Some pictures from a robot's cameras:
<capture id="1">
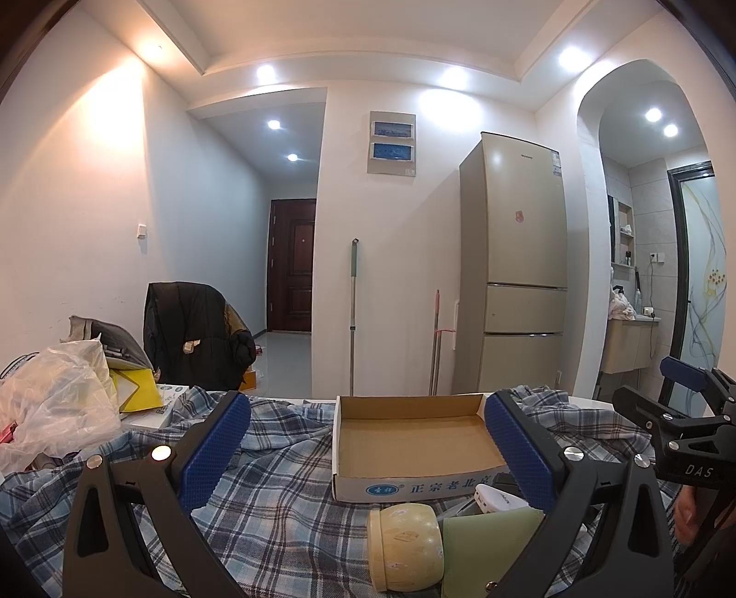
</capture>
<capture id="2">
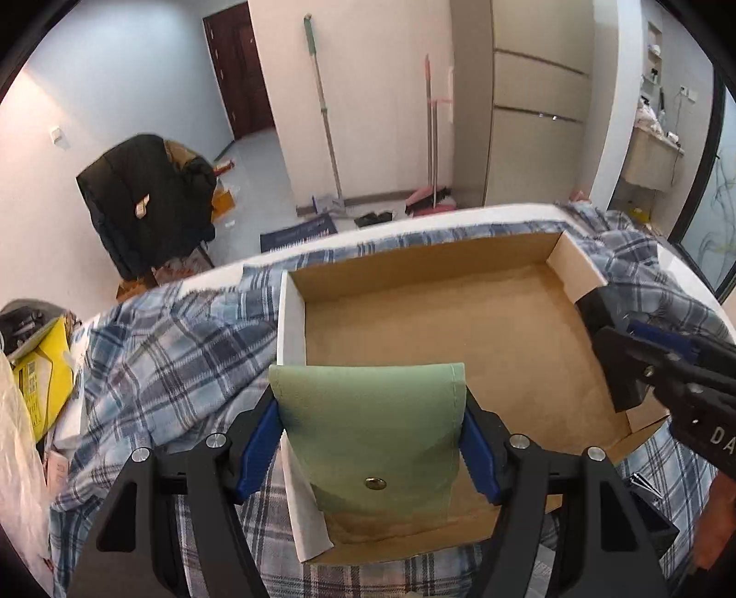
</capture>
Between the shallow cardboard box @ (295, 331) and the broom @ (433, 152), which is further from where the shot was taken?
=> broom
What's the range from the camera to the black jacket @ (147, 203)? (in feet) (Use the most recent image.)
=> 2.8
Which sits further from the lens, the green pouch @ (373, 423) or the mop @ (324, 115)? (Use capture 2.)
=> mop
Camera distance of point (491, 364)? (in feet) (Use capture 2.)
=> 0.6
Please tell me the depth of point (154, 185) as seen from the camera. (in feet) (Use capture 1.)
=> 4.9
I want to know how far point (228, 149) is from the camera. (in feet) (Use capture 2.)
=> 9.9
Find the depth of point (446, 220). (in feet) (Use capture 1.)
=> 5.7
